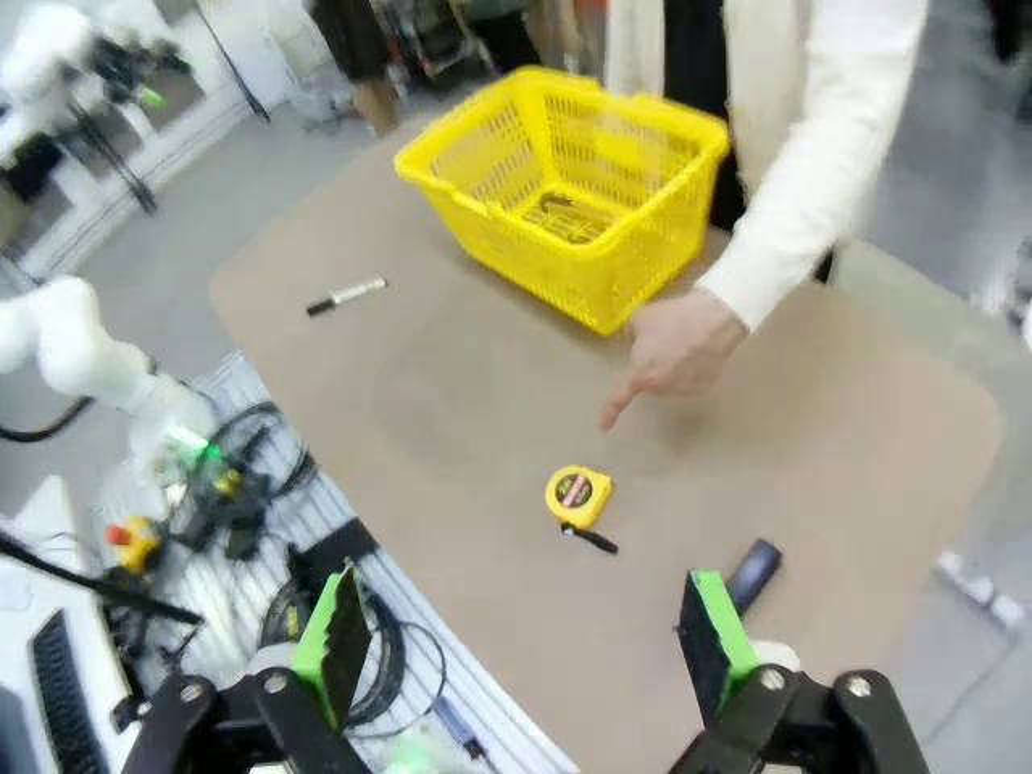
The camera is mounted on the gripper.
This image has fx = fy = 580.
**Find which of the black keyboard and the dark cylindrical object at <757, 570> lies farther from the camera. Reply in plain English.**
The black keyboard lies farther out.

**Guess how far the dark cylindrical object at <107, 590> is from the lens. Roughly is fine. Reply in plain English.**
It's about 56 centimetres away.

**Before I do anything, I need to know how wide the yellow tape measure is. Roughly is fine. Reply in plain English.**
Probably around 6 centimetres.

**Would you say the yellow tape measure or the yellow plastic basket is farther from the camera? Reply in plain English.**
I think the yellow plastic basket.

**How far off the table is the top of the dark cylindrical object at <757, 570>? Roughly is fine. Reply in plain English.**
It reaches 5 centimetres.

